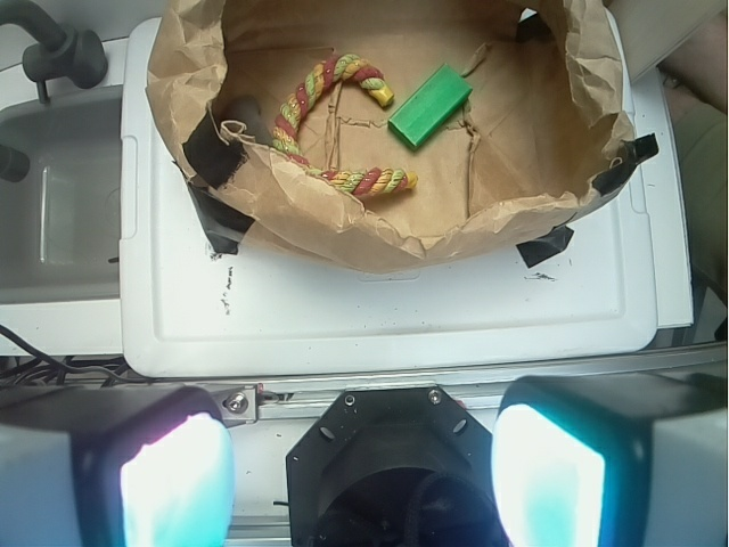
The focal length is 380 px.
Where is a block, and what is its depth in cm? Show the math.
Position in the image: (428, 105)
Opposite edges: (400, 137), (461, 76)
Span in pixels = √((461 - 400)² + (137 - 76)²) = 86 px
True span ≈ 6.4 cm
Depth = focal length · true span / span in pixels = 380 · 6.4 / 86 = 28.3 cm
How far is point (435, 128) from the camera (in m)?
0.27
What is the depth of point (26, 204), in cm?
31.0
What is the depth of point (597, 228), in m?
0.28
